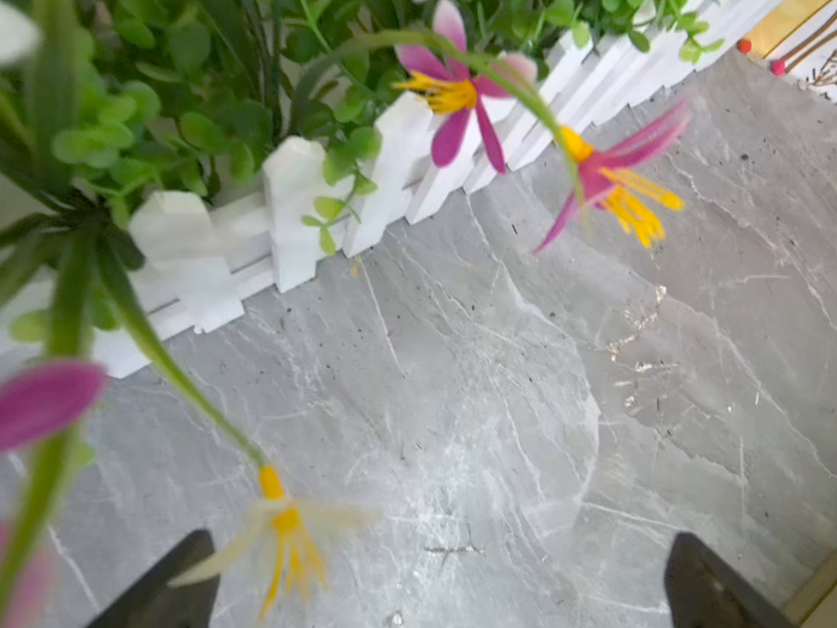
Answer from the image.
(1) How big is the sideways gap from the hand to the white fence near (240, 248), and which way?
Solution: Left: 0.069 metres.
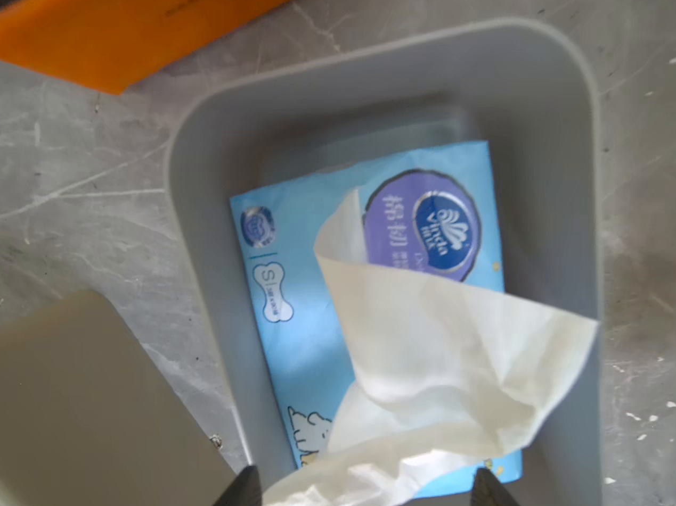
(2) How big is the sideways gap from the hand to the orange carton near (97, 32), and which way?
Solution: Left: 0.088 metres.
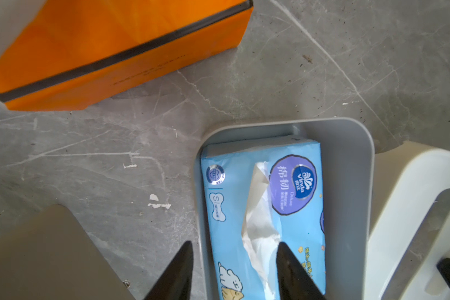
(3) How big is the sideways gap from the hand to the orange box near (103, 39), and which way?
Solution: Left: 0.069 metres.
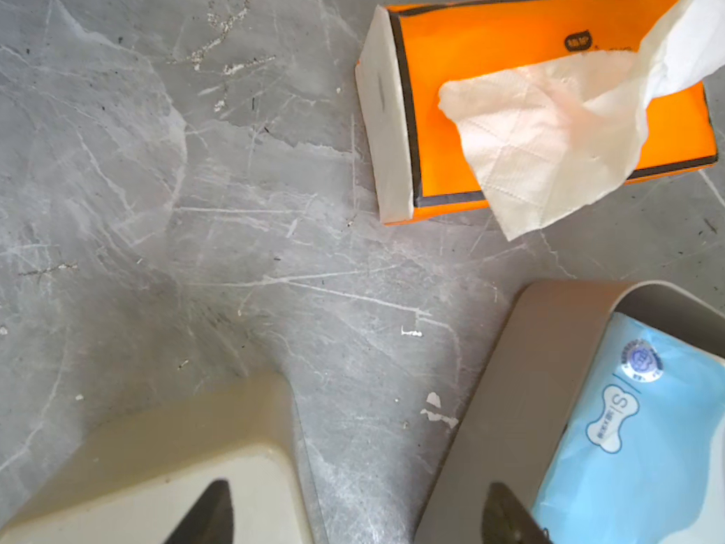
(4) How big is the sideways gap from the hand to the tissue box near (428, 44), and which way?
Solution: Right: 0.033 metres.
